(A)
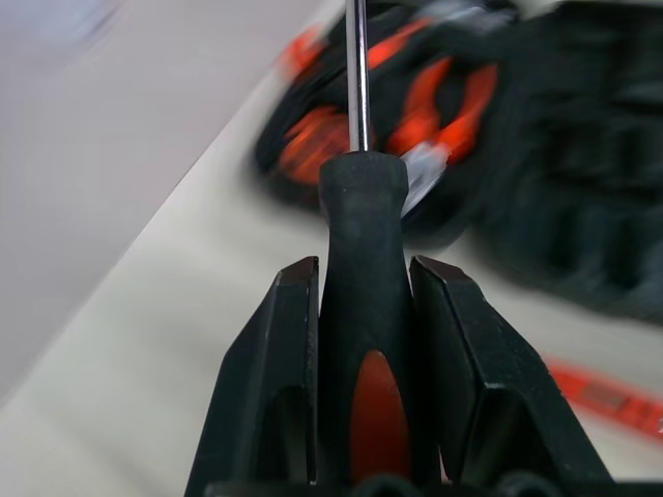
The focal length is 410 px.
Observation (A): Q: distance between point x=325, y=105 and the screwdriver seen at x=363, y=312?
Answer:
8.4 in
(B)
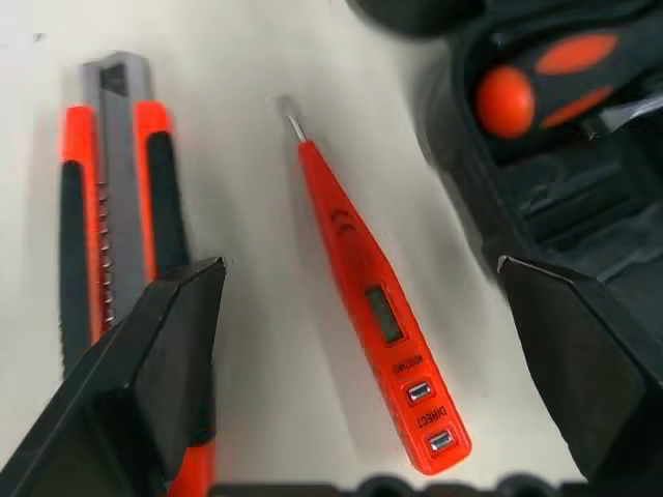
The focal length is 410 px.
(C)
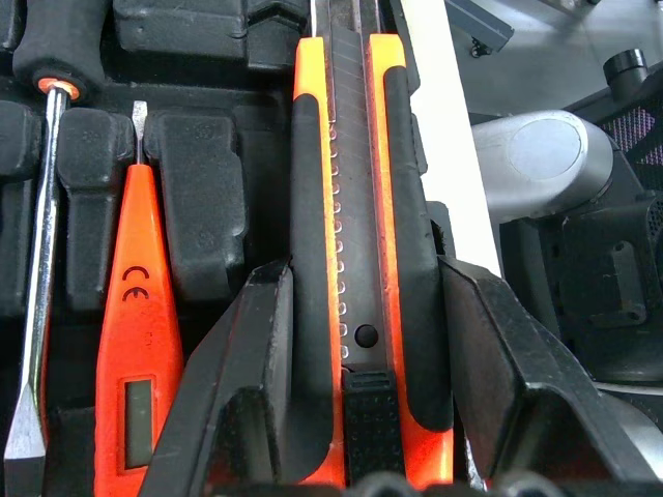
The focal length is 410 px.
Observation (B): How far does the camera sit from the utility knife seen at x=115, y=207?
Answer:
4.4 in
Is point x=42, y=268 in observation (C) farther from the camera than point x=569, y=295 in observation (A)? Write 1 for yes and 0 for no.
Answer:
0
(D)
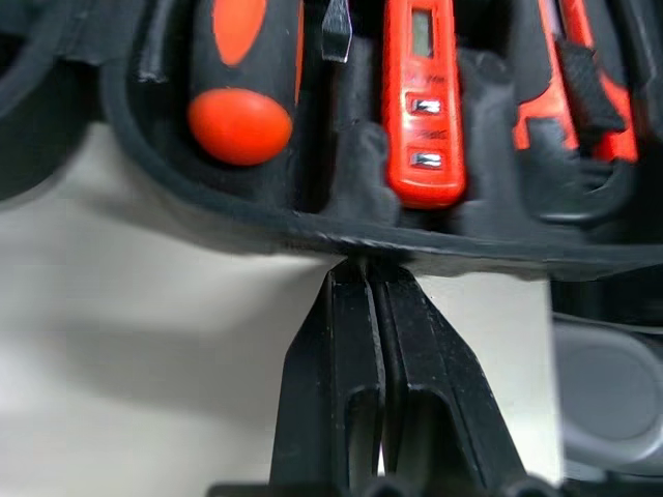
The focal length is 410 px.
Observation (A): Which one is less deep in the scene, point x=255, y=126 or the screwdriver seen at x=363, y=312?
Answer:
The screwdriver seen at x=363, y=312
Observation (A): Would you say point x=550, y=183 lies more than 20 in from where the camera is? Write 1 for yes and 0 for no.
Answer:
0
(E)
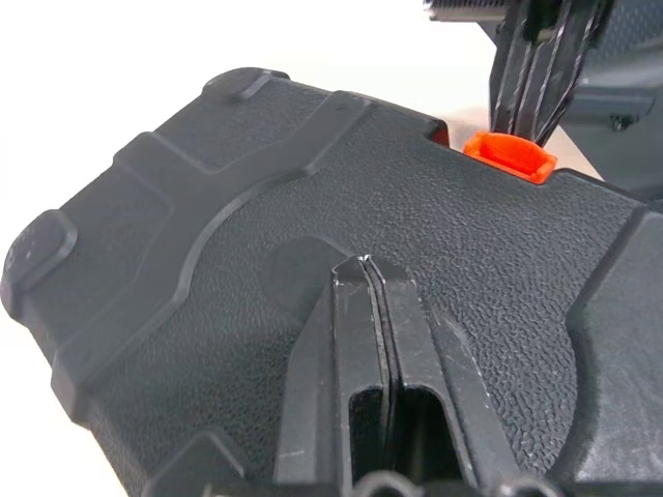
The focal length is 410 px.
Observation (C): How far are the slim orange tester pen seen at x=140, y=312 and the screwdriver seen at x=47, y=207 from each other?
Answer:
1.3 in
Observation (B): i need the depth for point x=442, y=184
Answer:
5.2 in
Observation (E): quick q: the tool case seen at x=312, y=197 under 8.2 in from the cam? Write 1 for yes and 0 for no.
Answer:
1
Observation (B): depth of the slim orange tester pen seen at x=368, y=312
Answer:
4.6 in
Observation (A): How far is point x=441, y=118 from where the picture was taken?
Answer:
9.8 in
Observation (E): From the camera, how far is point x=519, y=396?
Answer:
3.6 in
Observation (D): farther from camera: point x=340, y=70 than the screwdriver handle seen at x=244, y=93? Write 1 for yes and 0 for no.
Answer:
1
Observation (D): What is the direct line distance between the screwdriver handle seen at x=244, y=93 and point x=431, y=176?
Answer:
1.8 in
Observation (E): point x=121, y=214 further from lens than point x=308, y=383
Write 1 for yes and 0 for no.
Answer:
1
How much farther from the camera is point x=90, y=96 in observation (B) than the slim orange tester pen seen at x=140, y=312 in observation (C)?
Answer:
1.3 in
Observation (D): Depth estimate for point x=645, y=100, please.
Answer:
4.7 in
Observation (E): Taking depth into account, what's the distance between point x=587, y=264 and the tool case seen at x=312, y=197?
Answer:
3.4 in
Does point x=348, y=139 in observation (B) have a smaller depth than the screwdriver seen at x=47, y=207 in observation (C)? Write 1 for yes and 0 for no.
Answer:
0
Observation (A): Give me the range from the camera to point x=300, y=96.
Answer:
10.6 in
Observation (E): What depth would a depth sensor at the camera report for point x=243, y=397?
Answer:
4.2 in
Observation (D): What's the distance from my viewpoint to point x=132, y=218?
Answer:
3.9 in
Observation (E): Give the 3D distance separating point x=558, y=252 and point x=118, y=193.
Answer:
7.0 in
